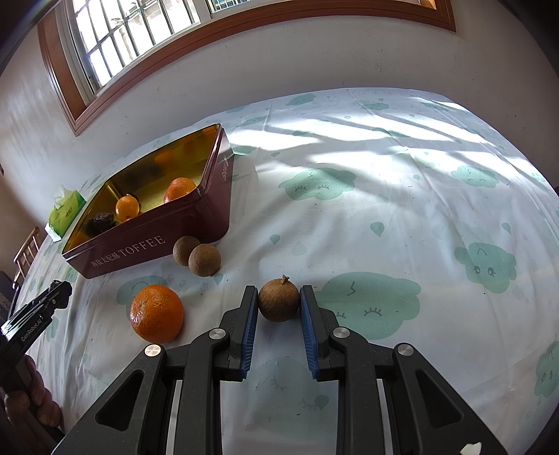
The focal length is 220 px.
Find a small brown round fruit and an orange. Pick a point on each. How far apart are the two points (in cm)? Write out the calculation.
Small brown round fruit: pixel (278, 296), depth ≈ 11.1 cm
Orange: pixel (156, 310), depth ≈ 11.4 cm
Offset in the image plane ≈ 7.8 cm
Depth offset = 11.4 - 11.1 = 0.3 cm
Total distance = sqrt(offset in the image plane^2 + depth offset^2) = sqrt(7.8^2 + 0.3^2) = 7.8 cm
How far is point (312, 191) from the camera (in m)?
0.190
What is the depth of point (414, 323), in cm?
9.8
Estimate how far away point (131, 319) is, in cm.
11.6
